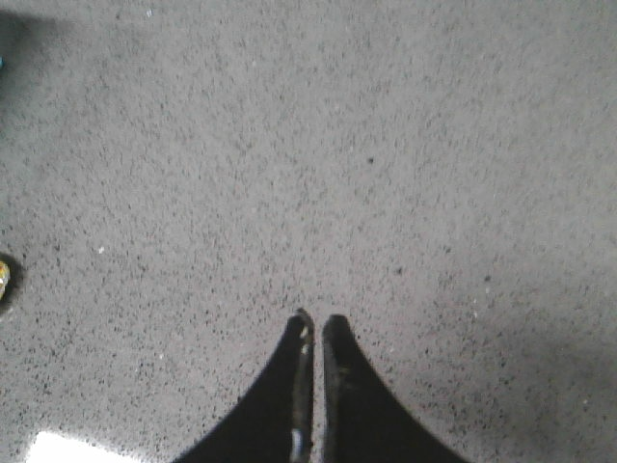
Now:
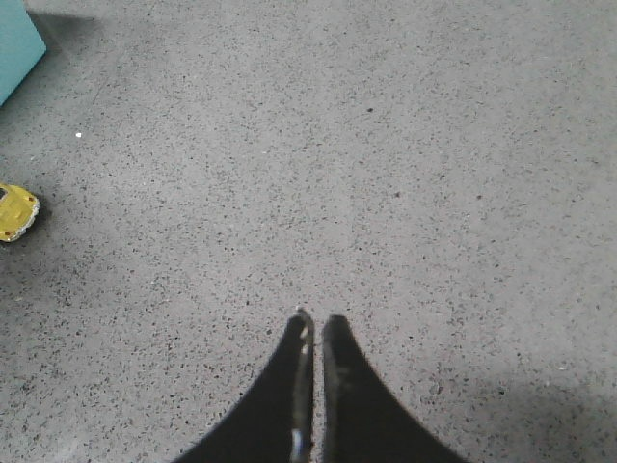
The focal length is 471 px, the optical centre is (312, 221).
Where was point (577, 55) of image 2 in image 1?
[604, 97]
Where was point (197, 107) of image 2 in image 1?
[178, 147]
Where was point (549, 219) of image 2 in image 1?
[563, 308]
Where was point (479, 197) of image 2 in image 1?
[489, 277]
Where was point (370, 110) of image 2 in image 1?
[371, 159]
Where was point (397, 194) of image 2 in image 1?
[400, 269]
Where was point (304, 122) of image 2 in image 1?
[298, 172]
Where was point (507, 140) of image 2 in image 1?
[521, 206]
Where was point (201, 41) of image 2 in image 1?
[180, 58]
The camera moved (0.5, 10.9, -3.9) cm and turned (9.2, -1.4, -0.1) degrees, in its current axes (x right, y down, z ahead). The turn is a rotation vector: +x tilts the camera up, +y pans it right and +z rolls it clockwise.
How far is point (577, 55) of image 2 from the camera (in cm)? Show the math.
Match in image 1: (604, 97)
Lens distortion: small
With the camera's turn undone = (604, 97) rotated by (-9.2, 1.4, 0.1) degrees = (612, 174)
Disparity in y = 174 - 55 = 119 px
Pixels from centre = 174 - 221 = -47 px
Depth = (focal length * move down - pixels from centre * move ahead) / disparity = (471 * 10.9 - (-47) * (-3.9)) / 119 = (5133.9 - 183.3) / 119 = 4950.6 / 119 = 41.6 cm
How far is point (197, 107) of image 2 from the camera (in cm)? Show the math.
Match in image 1: (178, 147)
Lens distortion: small
With the camera's turn undone = (178, 147) rotated by (-9.2, 1.4, 0.1) degrees = (192, 223)
Disparity in y = 223 - 107 = 116 px
Pixels from centre = 223 - 221 = 2 px
Depth = (focal length * move down - pixels from centre * move ahead) / disparity = (471 * 10.9 - 2 * (-3.9)) / 116 = (5133.9 - (-7.8)) / 116 = 5141.7 / 116 = 44.3 cm
